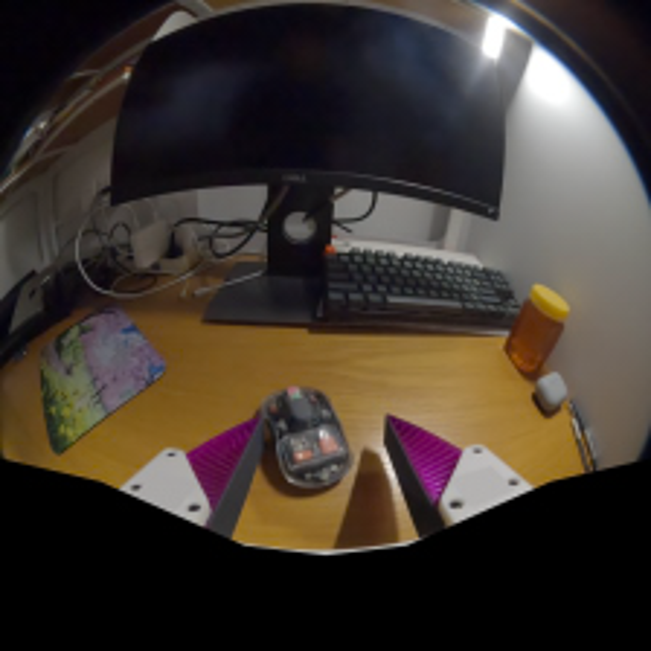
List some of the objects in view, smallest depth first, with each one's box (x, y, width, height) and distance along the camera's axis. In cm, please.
transparent computer mouse: [262, 387, 90, 101], 17.2 cm
black mechanical keyboard: [323, 250, 197, 81], 32.8 cm
white power adapter: [131, 221, 40, 49], 38.7 cm

